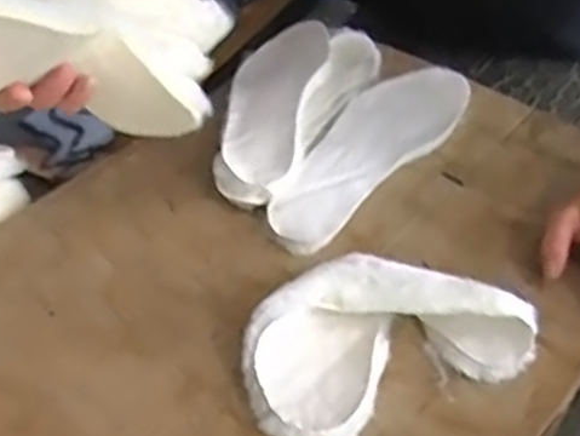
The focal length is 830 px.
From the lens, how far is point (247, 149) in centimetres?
74.8

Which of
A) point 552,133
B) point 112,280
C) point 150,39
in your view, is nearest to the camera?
point 150,39

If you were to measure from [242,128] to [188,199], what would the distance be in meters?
0.083

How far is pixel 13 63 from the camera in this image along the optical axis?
19.62 inches

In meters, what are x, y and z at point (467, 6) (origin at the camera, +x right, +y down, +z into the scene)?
(0.207, -0.246, 0.956)

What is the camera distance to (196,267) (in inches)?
27.36

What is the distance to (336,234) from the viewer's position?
27.93 inches

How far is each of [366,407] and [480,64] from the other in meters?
0.516

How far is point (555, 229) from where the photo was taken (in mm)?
665

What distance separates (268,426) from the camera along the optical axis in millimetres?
574

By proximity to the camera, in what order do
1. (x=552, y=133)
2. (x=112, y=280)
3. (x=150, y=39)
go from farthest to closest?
(x=552, y=133) → (x=112, y=280) → (x=150, y=39)

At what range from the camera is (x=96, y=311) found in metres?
0.667

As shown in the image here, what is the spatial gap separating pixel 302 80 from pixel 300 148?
9.9 cm

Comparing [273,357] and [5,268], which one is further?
[5,268]

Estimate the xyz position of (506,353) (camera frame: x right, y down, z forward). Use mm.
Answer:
(158, 98, 598)

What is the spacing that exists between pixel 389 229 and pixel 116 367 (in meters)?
0.258

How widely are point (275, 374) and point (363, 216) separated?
19.3cm

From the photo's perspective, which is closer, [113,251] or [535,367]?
[535,367]

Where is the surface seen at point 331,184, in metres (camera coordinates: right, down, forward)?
(0.037, -0.030, 0.739)

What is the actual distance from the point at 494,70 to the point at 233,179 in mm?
381

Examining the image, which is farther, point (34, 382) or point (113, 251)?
point (113, 251)

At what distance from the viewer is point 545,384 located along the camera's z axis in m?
0.594

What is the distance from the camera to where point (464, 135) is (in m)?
0.804
